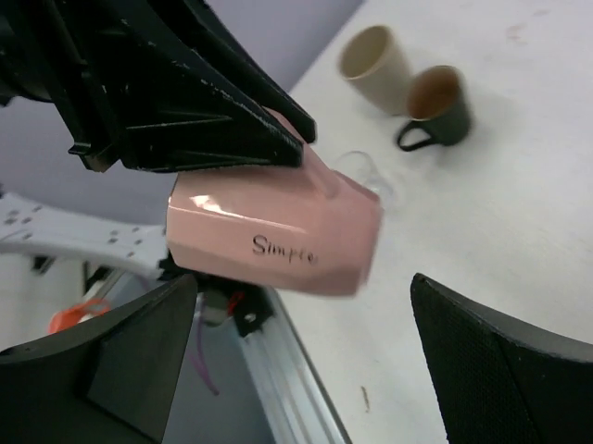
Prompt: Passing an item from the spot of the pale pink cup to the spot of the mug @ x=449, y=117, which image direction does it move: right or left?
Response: right

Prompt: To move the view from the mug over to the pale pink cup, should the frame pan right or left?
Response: left

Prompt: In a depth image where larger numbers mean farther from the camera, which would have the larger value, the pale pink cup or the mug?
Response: the mug

